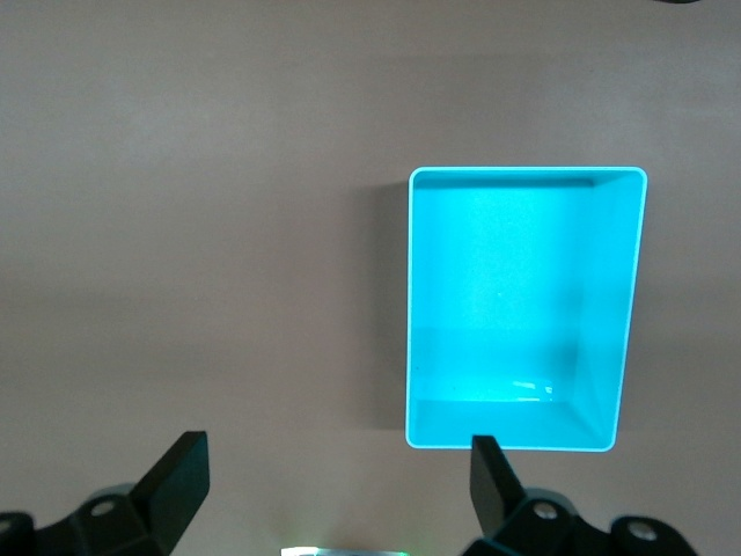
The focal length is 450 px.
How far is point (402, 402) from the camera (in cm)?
58.9
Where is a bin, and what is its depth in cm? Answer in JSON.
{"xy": [521, 307], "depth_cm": 56.1}
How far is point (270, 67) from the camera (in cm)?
51.4
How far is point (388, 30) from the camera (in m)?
0.500
